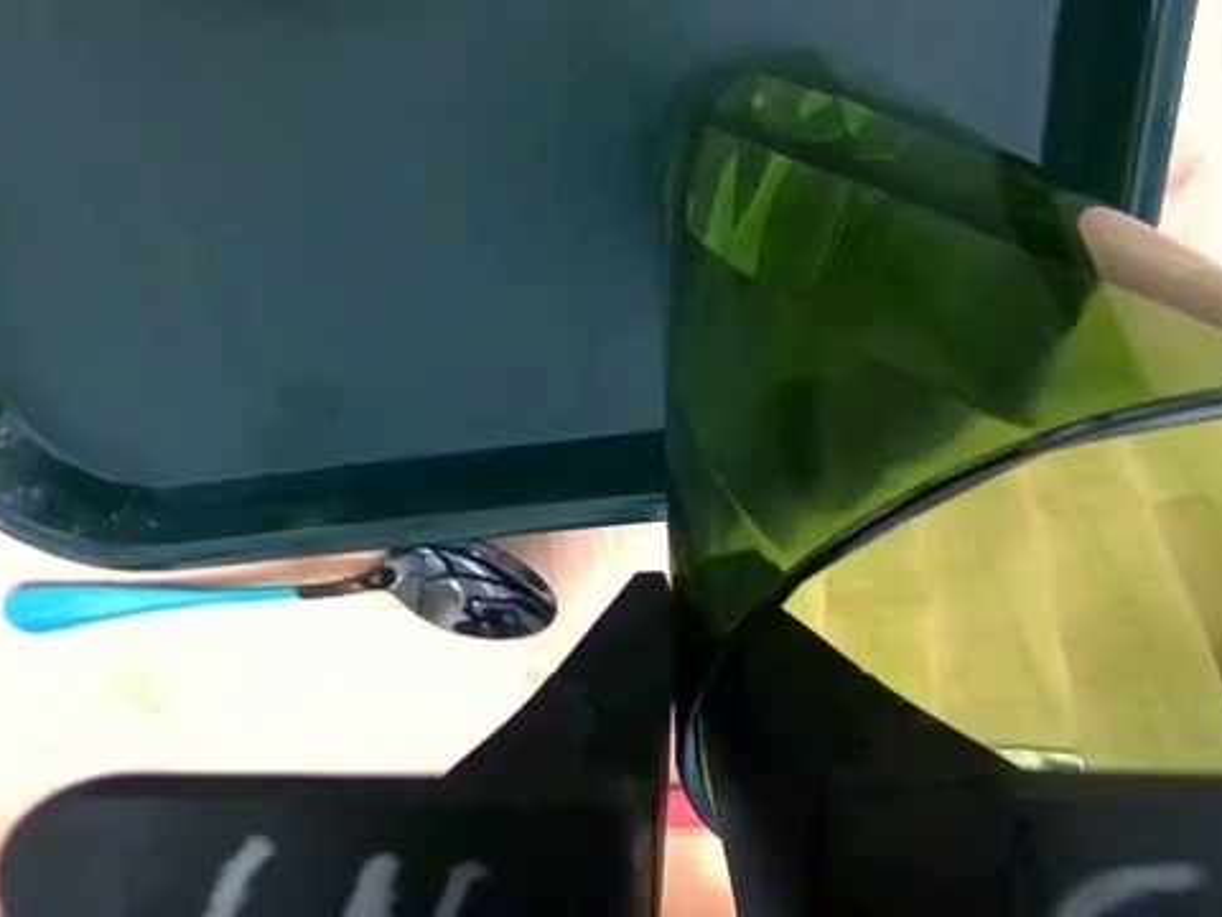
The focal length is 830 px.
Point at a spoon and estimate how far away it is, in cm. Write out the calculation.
Pixel: (462, 584)
Endpoints: (11, 590), (551, 590)
Apparent size = 551 - 11 = 540 px
True size ≈ 19.1 cm
Depth = focal length × true size / apparent size = 830 × 19.1 / 540 = 29.4 cm
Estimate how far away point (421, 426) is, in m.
0.256
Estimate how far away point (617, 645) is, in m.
0.081
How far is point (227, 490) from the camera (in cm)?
26.3
